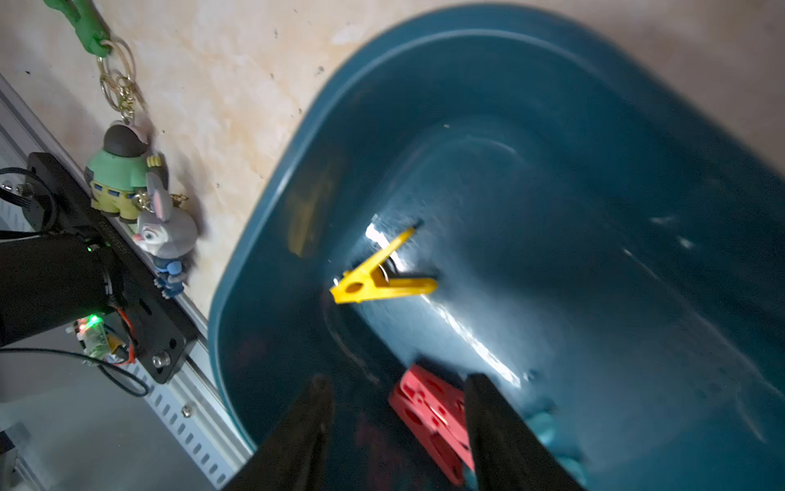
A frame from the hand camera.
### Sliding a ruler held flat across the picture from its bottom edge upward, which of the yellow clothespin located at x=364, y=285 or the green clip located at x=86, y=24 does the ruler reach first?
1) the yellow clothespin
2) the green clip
1) the yellow clothespin

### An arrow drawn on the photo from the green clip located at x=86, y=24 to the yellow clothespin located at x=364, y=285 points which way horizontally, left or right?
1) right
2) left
1) right

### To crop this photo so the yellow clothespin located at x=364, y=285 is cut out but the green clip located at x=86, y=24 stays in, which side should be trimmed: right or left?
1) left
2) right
2) right

